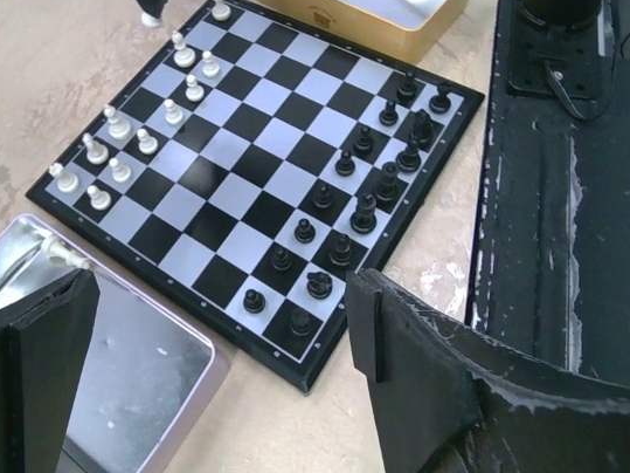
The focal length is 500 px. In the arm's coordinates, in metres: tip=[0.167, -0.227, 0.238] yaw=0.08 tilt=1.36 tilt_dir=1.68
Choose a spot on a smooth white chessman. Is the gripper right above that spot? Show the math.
Smooth white chessman: pixel (220, 9)
Spot straight below the gripper: (291, 399)
Error right in the image ≈ -0.054 m
Error up in the image ≈ 0.354 m
Image right, in the arm's axes = (cos(yaw), sin(yaw)) = (cos(0.08), sin(0.08)) = (0.997, 0.080)
Image up, in the arm's axes = (-sin(yaw), cos(yaw)) = (-0.080, 0.997)
Move = error right × image right + error up × image up = -0.054 × (0.997, 0.080) + 0.354 × (-0.080, 0.997) = (-0.082, 0.349) m
Target = tip + move = (0.167, -0.227) + (-0.082, 0.349) = (0.085, 0.122) m
Distance to move = √((-0.082)² + 0.349²) = 0.359 m
Lined up (within 0.02 m)? 0.359 ≥ 0.02, so no
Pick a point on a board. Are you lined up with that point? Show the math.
Board: pixel (210, 204)
Spot straight below the gripper: (291, 399)
Error right in the image ≈ -0.057 m
Error up in the image ≈ 0.143 m
Image right, in the arm's axes = (cos(yaw), sin(yaw)) = (cos(0.08), sin(0.08)) = (0.997, 0.080)
Image up, in the arm's axes = (-sin(yaw), cos(yaw)) = (-0.080, 0.997)
Move = error right × image right + error up × image up = -0.057 × (0.997, 0.080) + 0.143 × (-0.080, 0.997) = (-0.068, 0.138) m
Target = tip + move = (0.167, -0.227) + (-0.068, 0.138) = (0.099, -0.089) m
Distance to move = √((-0.068)² + 0.138²) = 0.154 m
Lined up (within 0.02 m)? 0.154 ≥ 0.02, so no
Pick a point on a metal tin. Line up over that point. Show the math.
Metal tin: pixel (154, 370)
Spot straight below the gripper: (291, 399)
Error right in the image ≈ -0.097 m
Error up in the image ≈ 0.020 m
Image right, in the arm's axes = (cos(yaw), sin(yaw)) = (cos(0.08), sin(0.08)) = (0.997, 0.080)
Image up, in the arm's axes = (-sin(yaw), cos(yaw)) = (-0.080, 0.997)
Move = error right × image right + error up × image up = -0.097 × (0.997, 0.080) + 0.020 × (-0.080, 0.997) = (-0.098, 0.012) m
Target = tip + move = (0.167, -0.227) + (-0.098, 0.012) = (0.069, -0.215) m
Distance to move = √((-0.098)² + 0.012²) = 0.099 m
Already lined up (within 0.02 m)? 0.099 ≥ 0.02, so no
